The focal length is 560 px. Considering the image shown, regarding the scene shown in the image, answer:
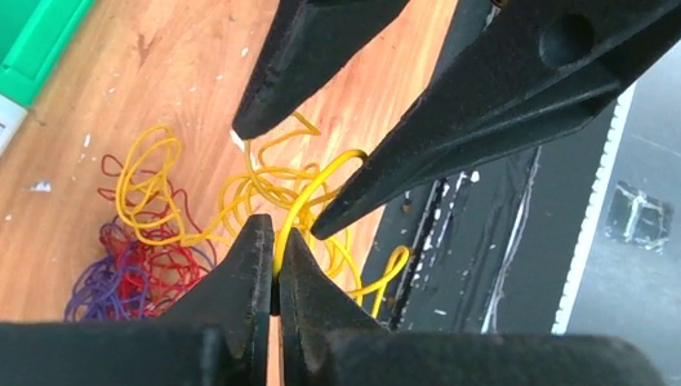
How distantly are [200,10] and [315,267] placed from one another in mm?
324

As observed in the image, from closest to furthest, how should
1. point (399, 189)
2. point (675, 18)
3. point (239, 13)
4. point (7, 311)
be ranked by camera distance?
point (675, 18) < point (399, 189) < point (7, 311) < point (239, 13)

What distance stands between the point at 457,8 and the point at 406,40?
0.06m

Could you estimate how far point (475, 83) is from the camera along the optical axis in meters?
0.11

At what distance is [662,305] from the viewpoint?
0.47 metres

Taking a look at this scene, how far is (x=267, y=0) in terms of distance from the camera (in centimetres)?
39.8

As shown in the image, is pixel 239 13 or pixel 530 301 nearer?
pixel 239 13

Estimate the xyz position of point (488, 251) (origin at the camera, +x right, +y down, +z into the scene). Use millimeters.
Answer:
(109, 43, 437)

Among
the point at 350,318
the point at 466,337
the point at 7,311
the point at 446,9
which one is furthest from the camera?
the point at 446,9

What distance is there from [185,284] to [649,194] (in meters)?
0.38

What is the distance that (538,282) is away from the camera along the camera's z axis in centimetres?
44.5

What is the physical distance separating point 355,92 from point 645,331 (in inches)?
11.67

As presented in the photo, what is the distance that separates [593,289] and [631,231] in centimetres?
5.8

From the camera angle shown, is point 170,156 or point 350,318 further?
point 170,156

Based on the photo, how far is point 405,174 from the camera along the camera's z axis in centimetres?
13.0

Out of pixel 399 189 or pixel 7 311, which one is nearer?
pixel 399 189

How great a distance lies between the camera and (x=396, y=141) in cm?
12.2

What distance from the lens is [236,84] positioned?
0.39 m

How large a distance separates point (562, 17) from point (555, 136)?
0.07 m

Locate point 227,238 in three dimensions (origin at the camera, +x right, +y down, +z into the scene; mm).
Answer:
(-79, 31, 381)

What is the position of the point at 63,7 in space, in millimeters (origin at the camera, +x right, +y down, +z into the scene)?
(-170, -114, 319)

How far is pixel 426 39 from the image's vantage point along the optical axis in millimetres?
433

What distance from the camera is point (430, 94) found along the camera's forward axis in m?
0.11
